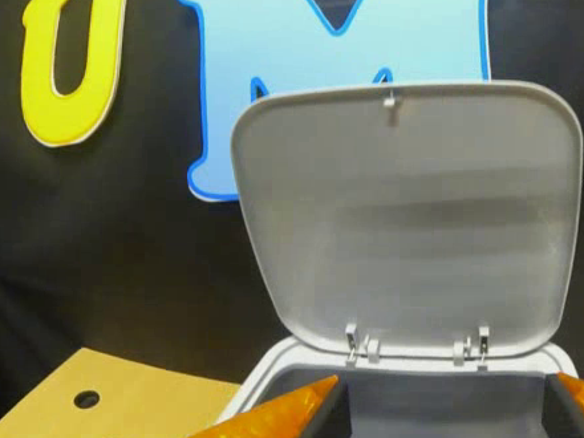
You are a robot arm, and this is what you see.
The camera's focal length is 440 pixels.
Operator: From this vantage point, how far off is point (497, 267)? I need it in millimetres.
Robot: About 212mm from the camera.
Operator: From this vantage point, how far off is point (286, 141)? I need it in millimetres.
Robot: About 221mm from the camera.
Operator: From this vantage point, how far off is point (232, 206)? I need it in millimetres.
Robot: About 469mm from the camera.
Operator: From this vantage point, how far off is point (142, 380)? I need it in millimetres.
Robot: About 635mm from the camera.
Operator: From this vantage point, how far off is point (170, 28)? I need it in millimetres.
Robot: About 429mm from the camera.
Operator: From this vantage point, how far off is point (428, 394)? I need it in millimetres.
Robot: About 271mm from the camera.
